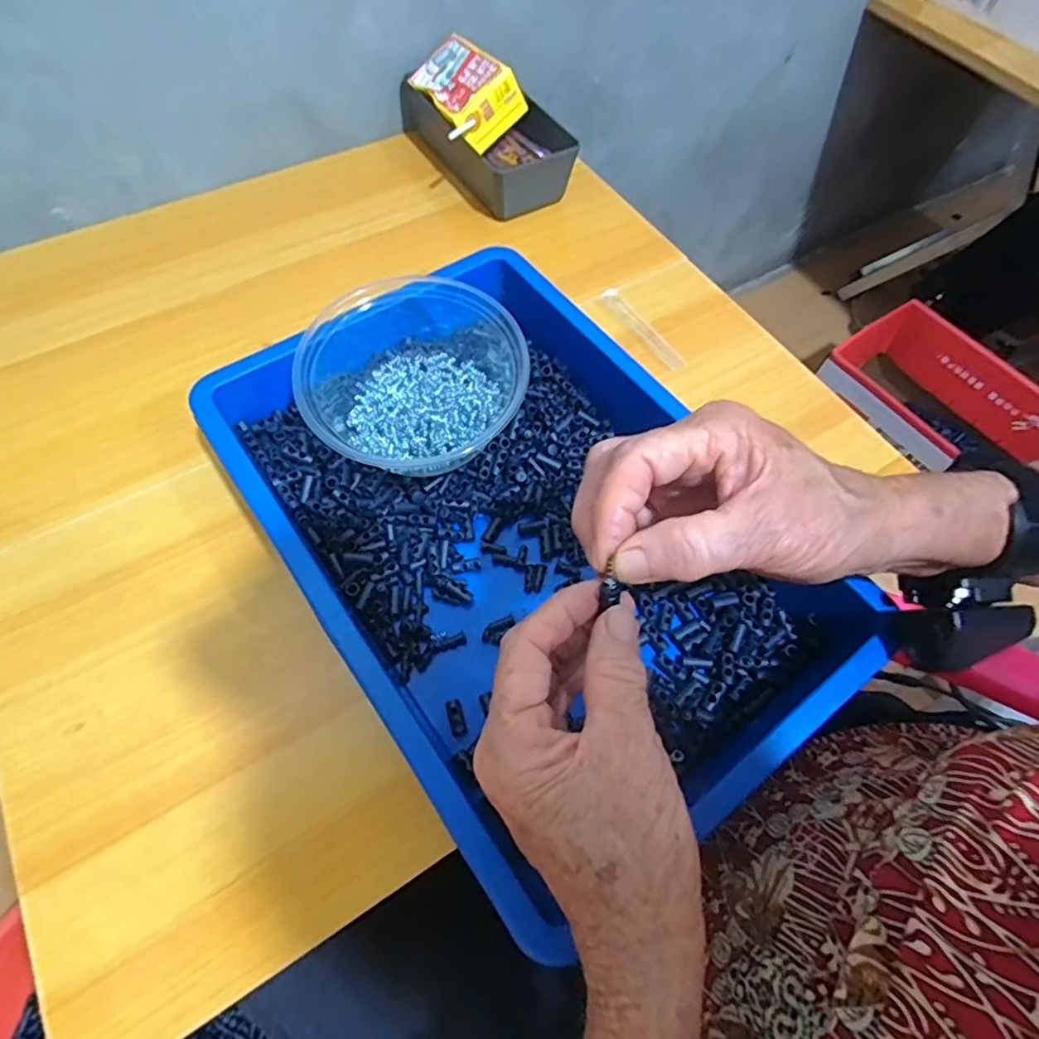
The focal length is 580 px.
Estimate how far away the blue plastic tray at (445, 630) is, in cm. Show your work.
Endpoints: (213, 371), (573, 962)
Physical size ≈ 42.6 cm
Apparent size = √((573 - 213)² + (962 - 371)²) = 692 px
Distance from the camera = focal length × physical size / apparent size = 580 × 42.6 / 692 = 35.7 cm
